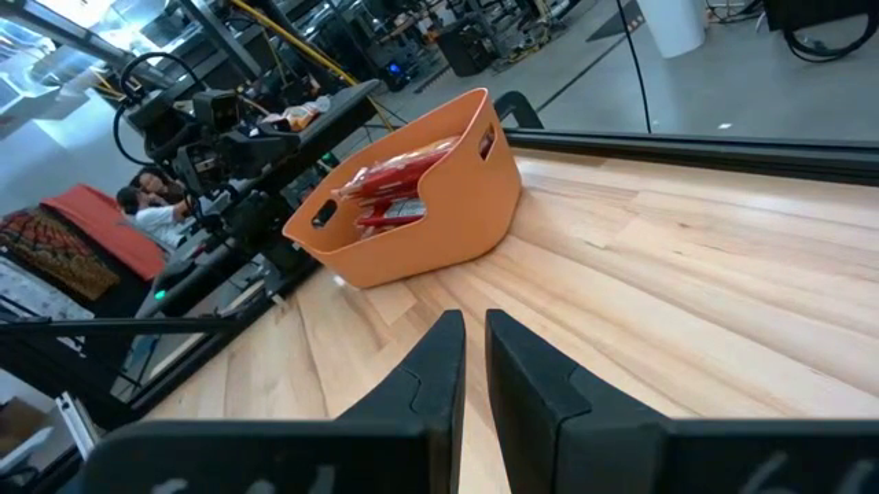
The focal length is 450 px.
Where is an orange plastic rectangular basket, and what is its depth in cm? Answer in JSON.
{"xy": [469, 185], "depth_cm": 42.2}
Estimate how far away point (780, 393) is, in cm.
21.8
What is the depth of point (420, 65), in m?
5.084
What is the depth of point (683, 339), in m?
0.270
